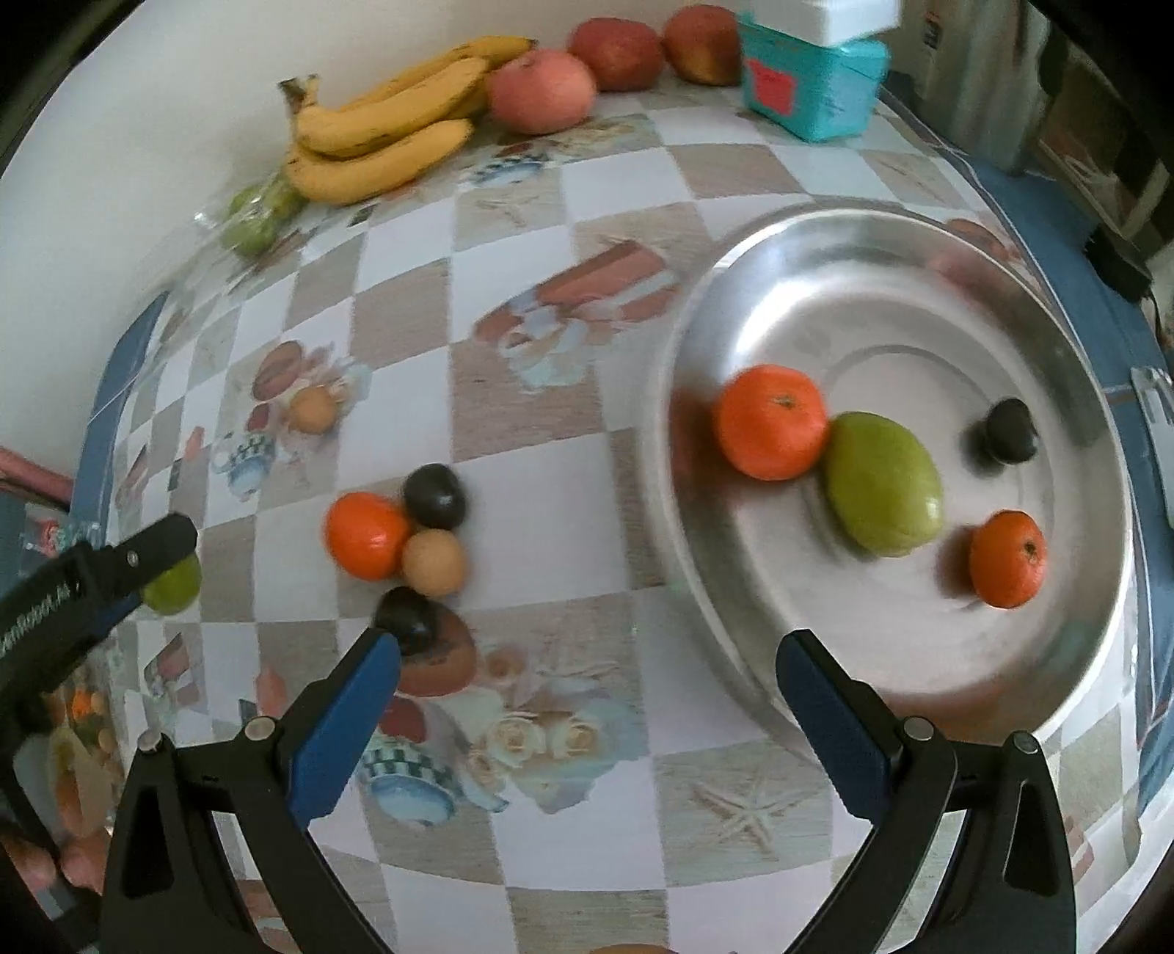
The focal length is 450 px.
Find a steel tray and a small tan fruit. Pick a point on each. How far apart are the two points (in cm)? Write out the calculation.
Steel tray: at (916, 243), depth ≈ 13.7 cm
Small tan fruit: at (434, 563), depth ≈ 15.0 cm
Offset in the image plane ≈ 24.6 cm
Depth offset = 15.0 − 13.7 = 1.3 cm
Straight-line distance = √(offset in the image plane² + depth offset²) = √(24.6² + 1.3²) = 24.6 cm
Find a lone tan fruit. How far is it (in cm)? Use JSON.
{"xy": [315, 408], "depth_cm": 18.5}
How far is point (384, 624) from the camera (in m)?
0.15
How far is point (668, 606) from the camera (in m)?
0.15
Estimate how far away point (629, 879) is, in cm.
12.6
